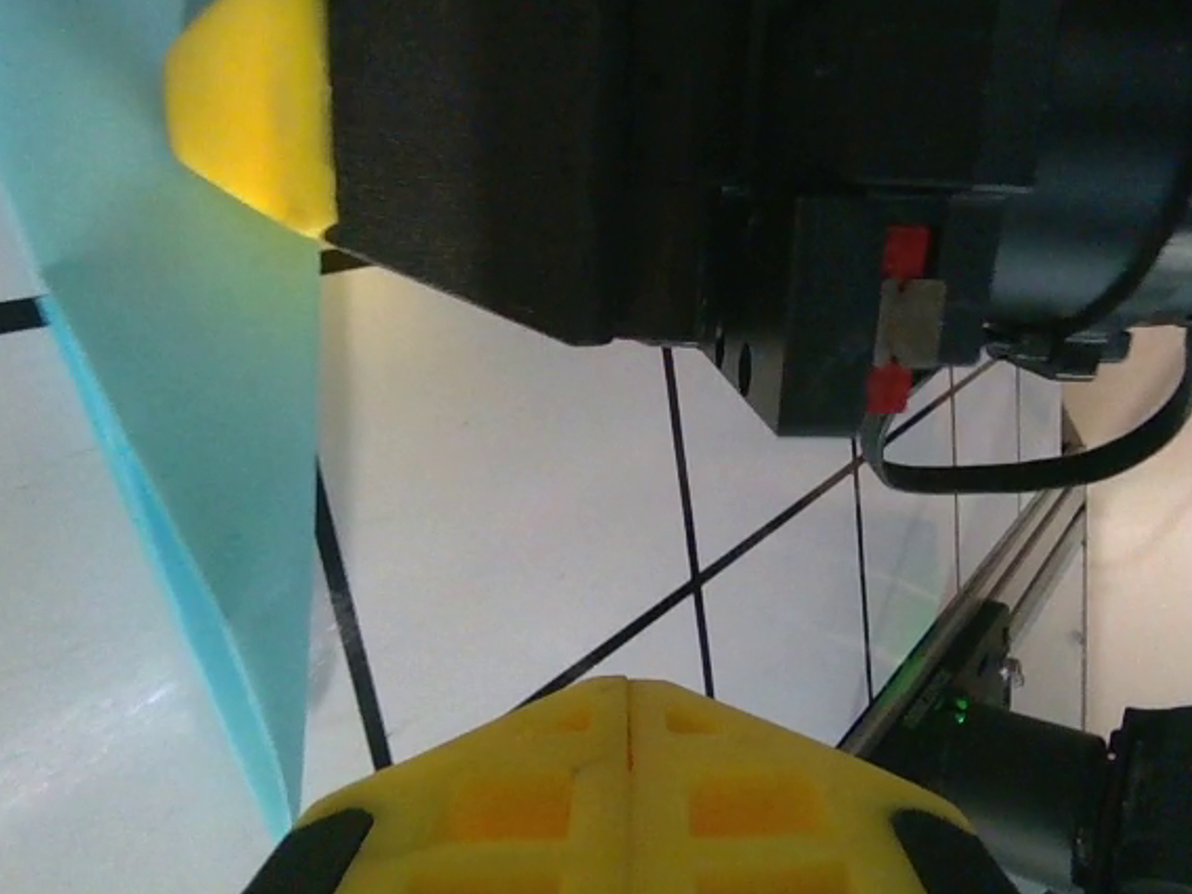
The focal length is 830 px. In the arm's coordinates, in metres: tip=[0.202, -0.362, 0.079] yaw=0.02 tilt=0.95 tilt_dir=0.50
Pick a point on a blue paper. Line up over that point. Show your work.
Blue paper: at (179, 296)
Where the gripper would land: (295, 604)
Offset right in the picture ≈ -0.017 m
Offset up in the picture ≈ 0.049 m
Picture right, in the arm's axes = (cos(yaw), sin(yaw)) = (cos(0.02), sin(0.02)) = (1.000, 0.020)
Picture up, in the arm's axes = (-sin(yaw), cos(yaw)) = (-0.020, 1.000)
Move = offset right · picture right + offset up · picture up = -0.017 · (1.000, 0.020) + 0.049 · (-0.020, 1.000) = (-0.018, 0.049) m
Goal = tip + move = (0.202, -0.362) + (-0.018, 0.049) = (0.184, -0.313) m
Distance to move = √((-0.018)² + 0.049²) = 0.052 m
Lined up before the move (within 0.02 m)? 0.052 ≥ 0.02, so no
